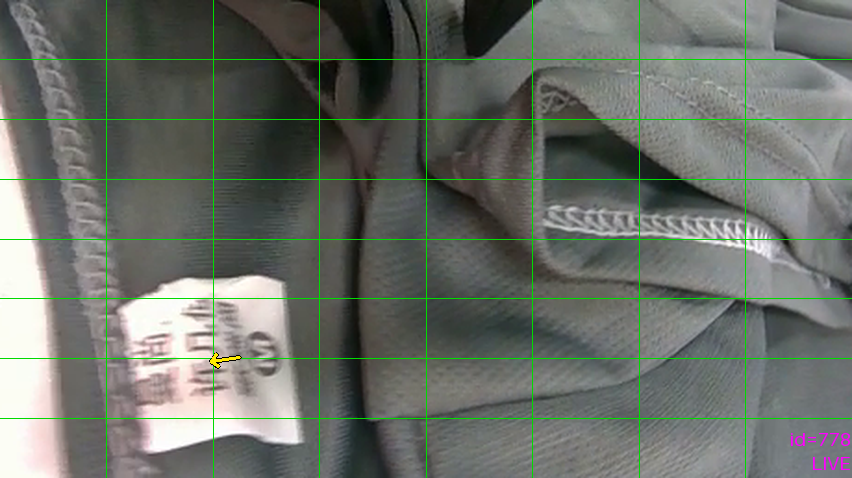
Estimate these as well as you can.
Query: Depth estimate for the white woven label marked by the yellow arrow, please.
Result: 10.1 cm
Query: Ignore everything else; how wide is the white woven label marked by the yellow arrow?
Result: 2.2 cm
